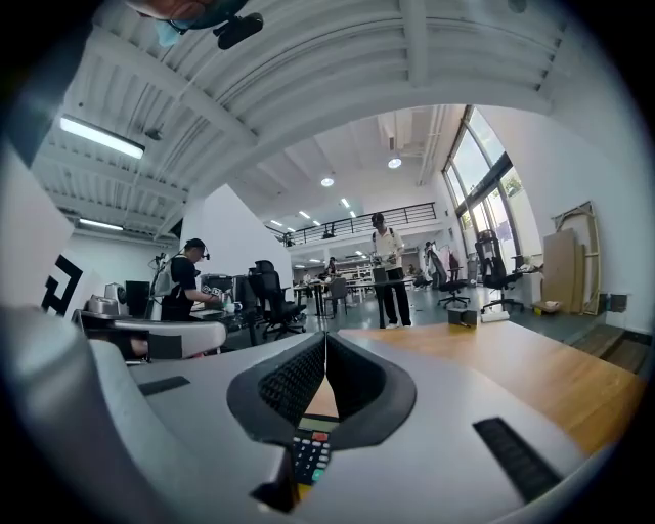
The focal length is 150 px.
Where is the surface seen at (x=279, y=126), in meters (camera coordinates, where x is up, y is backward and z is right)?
(1.434, -1.341, -0.525)

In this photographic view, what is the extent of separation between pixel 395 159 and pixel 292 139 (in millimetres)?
4931

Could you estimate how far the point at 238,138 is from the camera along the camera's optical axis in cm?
135.6

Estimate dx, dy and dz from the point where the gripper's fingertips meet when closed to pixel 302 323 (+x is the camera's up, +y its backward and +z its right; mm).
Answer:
(-1201, -2646, -476)

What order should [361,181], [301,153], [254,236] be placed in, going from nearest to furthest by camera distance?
[254,236], [301,153], [361,181]

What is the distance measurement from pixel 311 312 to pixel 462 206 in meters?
5.51

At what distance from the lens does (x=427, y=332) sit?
0.70 meters

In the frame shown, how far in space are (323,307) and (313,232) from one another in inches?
184.94

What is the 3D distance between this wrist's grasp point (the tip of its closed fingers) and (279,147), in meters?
2.02

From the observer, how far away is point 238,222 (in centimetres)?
333.3

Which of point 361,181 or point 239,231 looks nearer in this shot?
point 239,231

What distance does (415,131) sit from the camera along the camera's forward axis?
12.040 feet

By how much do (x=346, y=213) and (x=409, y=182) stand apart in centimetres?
312.4

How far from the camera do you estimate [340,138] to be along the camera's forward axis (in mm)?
4475

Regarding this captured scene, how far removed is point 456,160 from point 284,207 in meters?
7.37

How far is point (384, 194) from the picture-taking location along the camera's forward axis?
20.276ft

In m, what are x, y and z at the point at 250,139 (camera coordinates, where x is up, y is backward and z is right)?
(1.379, -1.426, -0.908)

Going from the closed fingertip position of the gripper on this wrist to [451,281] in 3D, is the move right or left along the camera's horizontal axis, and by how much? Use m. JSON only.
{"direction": "right", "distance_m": 2.361}

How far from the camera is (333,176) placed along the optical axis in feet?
21.69

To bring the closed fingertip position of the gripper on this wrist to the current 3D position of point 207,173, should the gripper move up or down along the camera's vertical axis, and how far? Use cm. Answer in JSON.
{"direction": "up", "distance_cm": 135.3}

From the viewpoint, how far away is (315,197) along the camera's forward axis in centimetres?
693.7

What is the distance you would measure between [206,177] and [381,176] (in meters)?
6.34

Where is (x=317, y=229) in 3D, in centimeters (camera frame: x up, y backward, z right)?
(134.6, -734.1, -49.4)

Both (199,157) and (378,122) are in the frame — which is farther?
(378,122)

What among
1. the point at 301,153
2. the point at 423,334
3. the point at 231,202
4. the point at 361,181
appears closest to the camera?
the point at 423,334

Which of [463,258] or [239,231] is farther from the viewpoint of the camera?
[463,258]

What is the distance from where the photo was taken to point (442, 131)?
303.2cm
